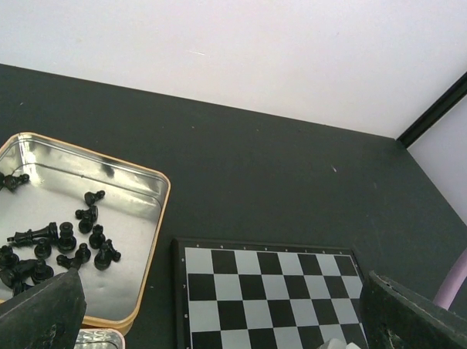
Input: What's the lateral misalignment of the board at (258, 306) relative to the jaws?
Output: 1.6 in to the right
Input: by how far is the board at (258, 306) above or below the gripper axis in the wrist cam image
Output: 8.0 in down
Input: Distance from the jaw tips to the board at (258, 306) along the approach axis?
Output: about 7.2 in
